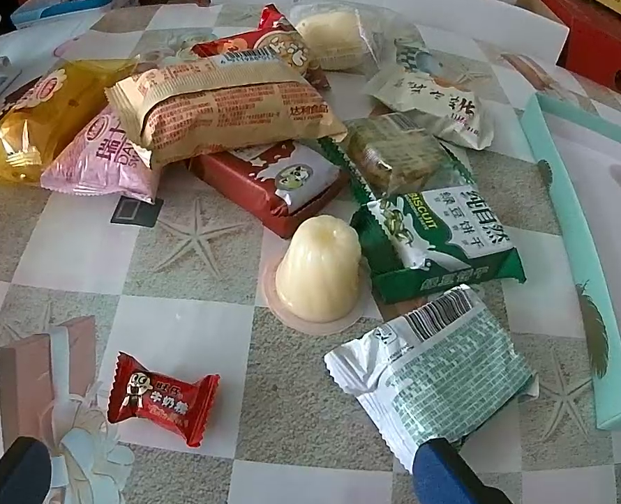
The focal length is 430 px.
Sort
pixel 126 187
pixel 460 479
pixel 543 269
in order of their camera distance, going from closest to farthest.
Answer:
pixel 460 479 → pixel 126 187 → pixel 543 269

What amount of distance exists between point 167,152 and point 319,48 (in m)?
0.162

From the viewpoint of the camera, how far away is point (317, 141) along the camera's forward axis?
229 millimetres

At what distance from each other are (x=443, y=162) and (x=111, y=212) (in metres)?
0.179

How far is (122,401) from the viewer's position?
0.138m

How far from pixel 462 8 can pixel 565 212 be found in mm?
296

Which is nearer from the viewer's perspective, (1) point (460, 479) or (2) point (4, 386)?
(1) point (460, 479)

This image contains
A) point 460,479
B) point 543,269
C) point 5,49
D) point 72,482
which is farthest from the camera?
point 5,49

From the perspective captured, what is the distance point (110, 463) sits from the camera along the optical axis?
136 mm

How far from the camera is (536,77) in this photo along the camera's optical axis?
0.354 meters

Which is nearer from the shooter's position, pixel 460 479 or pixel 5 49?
pixel 460 479

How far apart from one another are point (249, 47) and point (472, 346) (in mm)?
192

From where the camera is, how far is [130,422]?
0.484 feet

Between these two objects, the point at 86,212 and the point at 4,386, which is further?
the point at 86,212

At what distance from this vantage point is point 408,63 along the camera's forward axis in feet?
1.072

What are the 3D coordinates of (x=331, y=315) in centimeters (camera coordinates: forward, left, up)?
(18.0, -0.9, -2.6)

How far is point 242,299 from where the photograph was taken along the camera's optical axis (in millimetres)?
186

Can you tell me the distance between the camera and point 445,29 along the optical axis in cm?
41.8

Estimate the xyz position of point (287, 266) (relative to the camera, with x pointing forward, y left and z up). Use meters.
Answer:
(0.174, 0.009, -0.006)

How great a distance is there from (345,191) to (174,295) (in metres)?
0.105

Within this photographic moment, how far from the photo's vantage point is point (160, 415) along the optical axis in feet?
0.453

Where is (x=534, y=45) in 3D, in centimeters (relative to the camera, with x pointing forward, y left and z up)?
(41.5, -27.1, 24.8)

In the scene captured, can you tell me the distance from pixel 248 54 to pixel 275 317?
123mm
